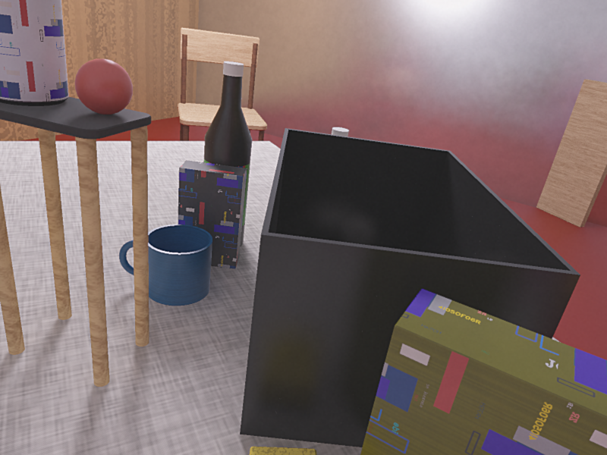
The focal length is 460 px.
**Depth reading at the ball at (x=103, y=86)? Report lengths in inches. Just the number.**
15.3

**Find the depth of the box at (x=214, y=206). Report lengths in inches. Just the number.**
27.1

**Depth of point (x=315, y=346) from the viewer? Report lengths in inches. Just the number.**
15.9

